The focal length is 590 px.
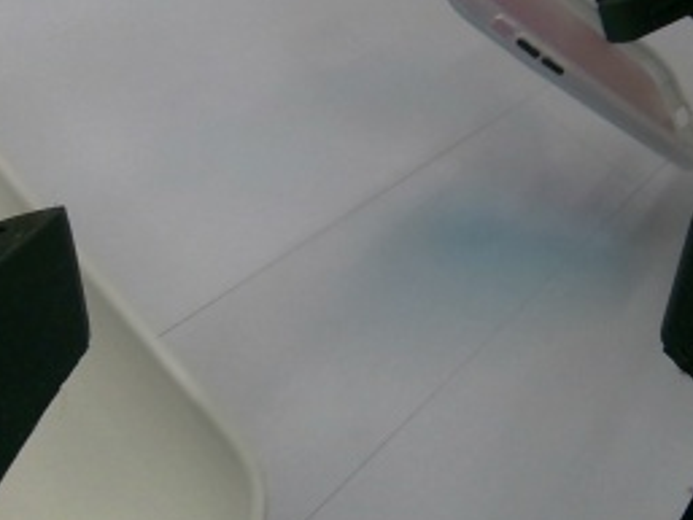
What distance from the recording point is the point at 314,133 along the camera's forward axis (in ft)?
1.066

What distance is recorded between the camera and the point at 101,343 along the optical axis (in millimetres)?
178

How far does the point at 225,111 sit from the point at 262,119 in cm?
2.1

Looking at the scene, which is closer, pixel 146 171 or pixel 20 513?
pixel 20 513

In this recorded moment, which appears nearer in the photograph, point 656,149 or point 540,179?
point 656,149

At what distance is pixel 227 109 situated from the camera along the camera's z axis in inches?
12.56

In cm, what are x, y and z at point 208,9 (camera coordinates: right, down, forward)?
(-8.5, -15.5, 36.4)

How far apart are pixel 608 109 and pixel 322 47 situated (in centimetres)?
19.8

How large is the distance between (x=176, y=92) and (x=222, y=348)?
15.4cm

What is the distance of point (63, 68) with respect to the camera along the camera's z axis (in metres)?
0.305

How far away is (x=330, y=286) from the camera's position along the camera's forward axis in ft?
0.886

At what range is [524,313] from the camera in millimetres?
290

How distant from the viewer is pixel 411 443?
0.237m

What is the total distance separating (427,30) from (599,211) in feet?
0.562

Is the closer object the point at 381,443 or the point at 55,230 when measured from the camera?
the point at 55,230

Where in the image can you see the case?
(573, 49)

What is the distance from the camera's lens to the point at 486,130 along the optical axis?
36.5 cm

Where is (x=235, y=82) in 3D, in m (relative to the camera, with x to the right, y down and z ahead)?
(-0.063, -0.100, 0.333)
